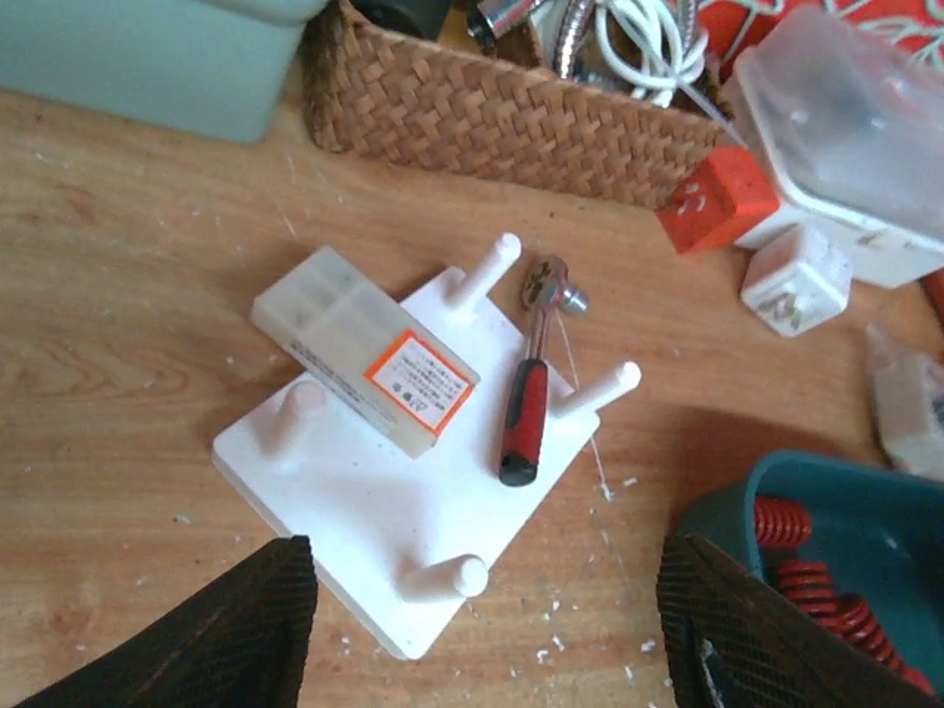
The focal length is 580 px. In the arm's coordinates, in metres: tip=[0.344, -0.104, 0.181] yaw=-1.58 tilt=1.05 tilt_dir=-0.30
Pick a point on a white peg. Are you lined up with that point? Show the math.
White peg: pixel (503, 254)
Going straight down, the gripper lands at: (299, 638)
Offset right in the image ≈ 0.052 m
Offset up in the image ≈ 0.153 m
Image right, in the arm's axes = (cos(yaw), sin(yaw)) = (cos(-1.58), sin(-1.58)) = (-0.009, -1.000)
Image up, in the arm's axes = (-sin(yaw), cos(yaw)) = (1.000, -0.009)
Move = offset right · image right + offset up · image up = 0.052 · (-0.009, -1.000) + 0.153 · (1.000, -0.009) = (0.153, -0.053) m
Target = tip + move = (0.344, -0.104) + (0.153, -0.053) = (0.497, -0.157) m
Distance to move = √(0.153² + (-0.053)²) = 0.162 m
Lined up (within 0.02 m)? 0.162 ≥ 0.02, so no
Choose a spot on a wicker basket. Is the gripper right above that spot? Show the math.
Wicker basket: pixel (391, 96)
Going straight down, the gripper lands at: (299, 638)
Offset right in the image ≈ -0.005 m, after correcting for the viewing angle (in raw pixels, the point is right of the landing spot)
Offset up in the image ≈ 0.250 m
Image right, in the arm's axes = (cos(yaw), sin(yaw)) = (cos(-1.58), sin(-1.58)) = (-0.009, -1.000)
Image up, in the arm's axes = (-sin(yaw), cos(yaw)) = (1.000, -0.009)
Move = offset right · image right + offset up · image up = -0.005 · (-0.009, -1.000) + 0.250 · (1.000, -0.009) = (0.250, 0.003) m
Target = tip + move = (0.344, -0.104) + (0.250, 0.003) = (0.594, -0.101) m
Distance to move = √(0.250² + 0.003²) = 0.250 m
Lined up (within 0.02 m)? 0.250 ≥ 0.02, so no
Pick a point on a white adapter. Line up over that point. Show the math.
White adapter: pixel (798, 280)
Going straight down, the gripper lands at: (299, 638)
Offset right in the image ≈ 0.307 m
Offset up in the image ≈ 0.243 m
Image right, in the arm's axes = (cos(yaw), sin(yaw)) = (cos(-1.58), sin(-1.58)) = (-0.009, -1.000)
Image up, in the arm's axes = (-sin(yaw), cos(yaw)) = (1.000, -0.009)
Move = offset right · image right + offset up · image up = 0.307 · (-0.009, -1.000) + 0.243 · (1.000, -0.009) = (0.240, -0.309) m
Target = tip + move = (0.344, -0.104) + (0.240, -0.309) = (0.584, -0.413) m
Distance to move = √(0.240² + (-0.309)²) = 0.391 m
Lined up already (within 0.02 m)? 0.391 ≥ 0.02, so no
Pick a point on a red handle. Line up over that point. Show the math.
Red handle: pixel (525, 413)
Going straight down, the gripper lands at: (299, 638)
Offset right in the image ≈ 0.083 m
Offset up in the image ≈ 0.099 m
Image right, in the arm's axes = (cos(yaw), sin(yaw)) = (cos(-1.58), sin(-1.58)) = (-0.009, -1.000)
Image up, in the arm's axes = (-sin(yaw), cos(yaw)) = (1.000, -0.009)
Move = offset right · image right + offset up · image up = 0.083 · (-0.009, -1.000) + 0.099 · (1.000, -0.009) = (0.098, -0.084) m
Target = tip + move = (0.344, -0.104) + (0.098, -0.084) = (0.442, -0.188) m
Distance to move = √(0.098² + (-0.084)²) = 0.129 m
Lined up already (within 0.02 m)? 0.129 ≥ 0.02, so no
